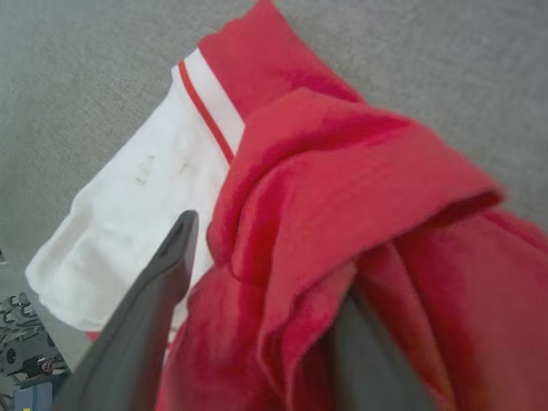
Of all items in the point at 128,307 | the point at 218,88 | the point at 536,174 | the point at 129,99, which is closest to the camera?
the point at 128,307

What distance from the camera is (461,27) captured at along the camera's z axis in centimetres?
12.7

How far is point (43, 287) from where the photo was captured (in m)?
0.125

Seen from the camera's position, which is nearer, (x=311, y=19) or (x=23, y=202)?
(x=311, y=19)

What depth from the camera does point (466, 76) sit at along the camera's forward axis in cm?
12.1

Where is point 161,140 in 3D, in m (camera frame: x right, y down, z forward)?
(-0.060, -0.035, 0.143)

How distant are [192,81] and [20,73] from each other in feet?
0.637

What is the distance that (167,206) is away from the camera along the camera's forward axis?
5.34 inches

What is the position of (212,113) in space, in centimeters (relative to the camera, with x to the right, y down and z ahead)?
(-3.2, -4.7, 13.9)

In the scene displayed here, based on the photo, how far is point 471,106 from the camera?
11.8 cm

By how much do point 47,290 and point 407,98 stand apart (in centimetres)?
19.2

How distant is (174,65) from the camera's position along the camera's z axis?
0.528ft

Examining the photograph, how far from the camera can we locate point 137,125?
15.9cm

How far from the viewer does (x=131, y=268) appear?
0.130 m

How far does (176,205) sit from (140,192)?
0.075 ft

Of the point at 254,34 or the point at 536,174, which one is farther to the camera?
the point at 254,34

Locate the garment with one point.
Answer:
(333, 170)

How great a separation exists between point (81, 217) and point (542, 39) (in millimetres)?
225
